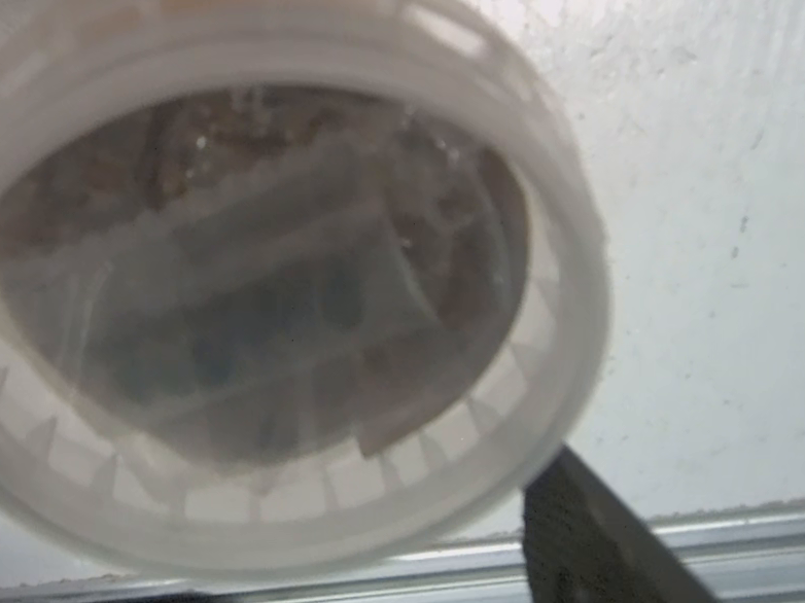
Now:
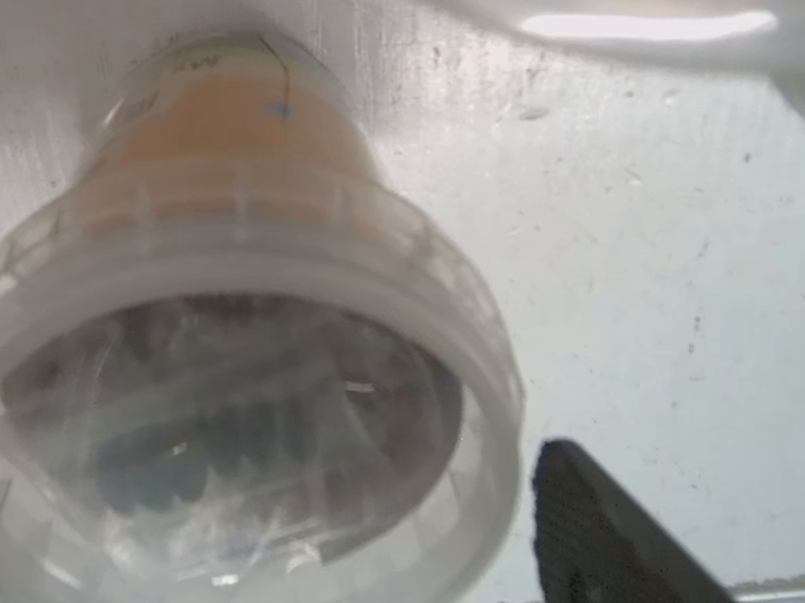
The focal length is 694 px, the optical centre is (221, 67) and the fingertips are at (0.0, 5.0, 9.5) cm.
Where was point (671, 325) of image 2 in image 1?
[716, 226]
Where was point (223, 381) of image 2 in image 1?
[251, 238]
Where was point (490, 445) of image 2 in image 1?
[564, 299]
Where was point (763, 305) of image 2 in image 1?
out of view
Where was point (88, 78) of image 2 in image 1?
out of view
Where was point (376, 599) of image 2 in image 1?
[425, 494]
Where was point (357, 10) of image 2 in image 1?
out of view
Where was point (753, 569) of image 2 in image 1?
[779, 489]
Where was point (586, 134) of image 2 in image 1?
[640, 7]
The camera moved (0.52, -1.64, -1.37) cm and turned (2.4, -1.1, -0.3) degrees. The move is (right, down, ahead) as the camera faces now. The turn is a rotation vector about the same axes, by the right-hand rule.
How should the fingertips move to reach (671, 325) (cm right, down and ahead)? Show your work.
In image 1: (716, 226)
Lens distortion: small
With the camera's turn undone = (716, 226) rotated by (-2.4, 1.1, 0.3) degrees = (741, 262)
Shift in x = 741 - 671 = 70 px
Pixels from centre = 741 - 221 = 520 px
Depth = (focal length × move right - pixels from centre × move ahead) / shift = (694 × 0.52 - 520 × (-1.37)) / 70 = (360.88 - (-712.4)) / 70 = 1073.28 / 70 = 15.3 cm
Right of the camera ≈ 9.8 cm
Down from the camera ≈ 5.3 cm
From the fingertips = (right, down, depth) - fingertips = (9.8, 5.3, 15.3) - (0.0, 5.0, 9.5) = (9.8, 0.3, 5.8) cm
Between the fingers? no
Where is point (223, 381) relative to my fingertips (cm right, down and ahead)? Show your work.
In image 1: (251, 238)
Lens distortion: small, but non-square pixels can throw off triangulation
Estimated depth ≈ 8.0 cm
Right of the camera ≈ 0.0 cm
Down from the camera ≈ 3.4 cm
From the fingertips = (right, down, depth) - fingertips = (0.0, 3.4, 8.0) - (0.0, 5.0, 9.5) = (0.0, -1.6, -1.5) cm
Between the fingers? no
